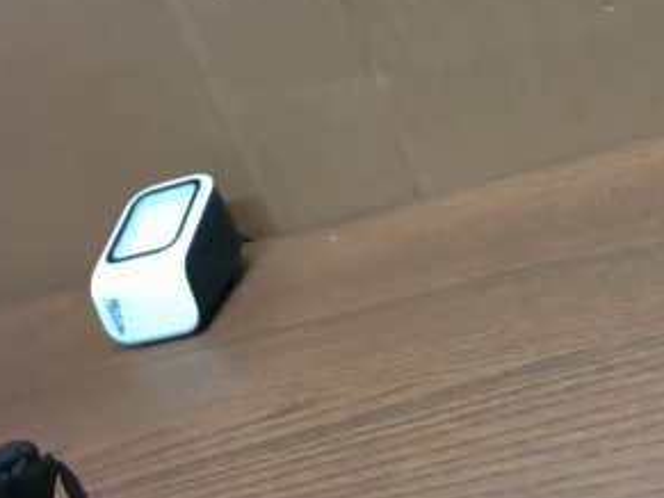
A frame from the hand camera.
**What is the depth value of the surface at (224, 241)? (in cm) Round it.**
65 cm.

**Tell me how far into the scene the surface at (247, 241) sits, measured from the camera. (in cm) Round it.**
74 cm.

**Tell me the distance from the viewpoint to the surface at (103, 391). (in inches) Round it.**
23 in.

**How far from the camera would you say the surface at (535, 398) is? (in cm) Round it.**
38 cm.

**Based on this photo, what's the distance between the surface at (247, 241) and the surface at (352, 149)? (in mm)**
149 mm.

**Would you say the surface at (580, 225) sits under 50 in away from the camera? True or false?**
True.

